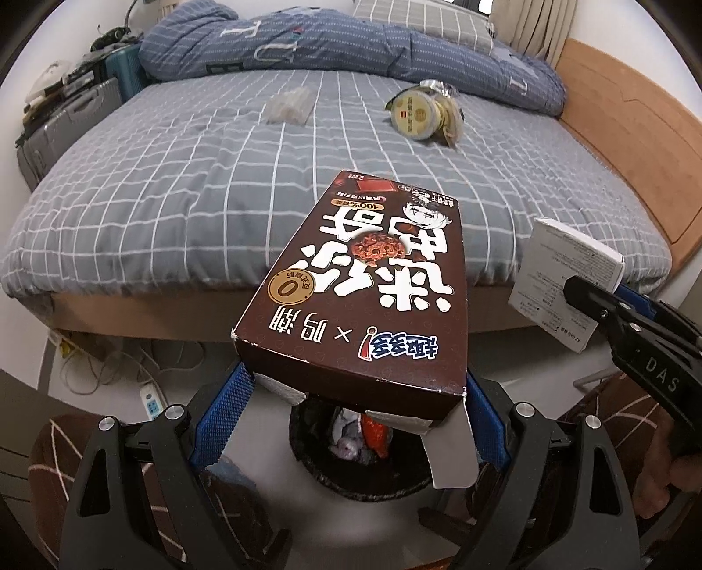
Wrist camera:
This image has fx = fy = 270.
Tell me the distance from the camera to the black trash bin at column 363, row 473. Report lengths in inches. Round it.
17 inches
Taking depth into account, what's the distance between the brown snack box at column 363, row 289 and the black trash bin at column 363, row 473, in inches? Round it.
19 inches
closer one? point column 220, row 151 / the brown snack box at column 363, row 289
The brown snack box at column 363, row 289
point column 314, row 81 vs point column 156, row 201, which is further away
Point column 314, row 81
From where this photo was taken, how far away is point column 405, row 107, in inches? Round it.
14 inches
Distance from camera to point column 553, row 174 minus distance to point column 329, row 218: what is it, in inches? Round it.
11 inches
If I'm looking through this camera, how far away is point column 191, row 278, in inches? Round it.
10 inches
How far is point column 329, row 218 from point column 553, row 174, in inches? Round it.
23 inches
